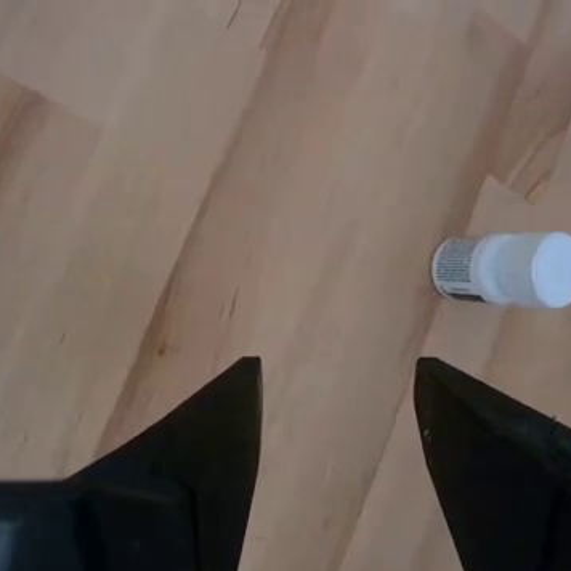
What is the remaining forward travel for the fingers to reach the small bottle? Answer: Around 5.1 in
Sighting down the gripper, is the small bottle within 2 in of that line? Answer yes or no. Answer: No
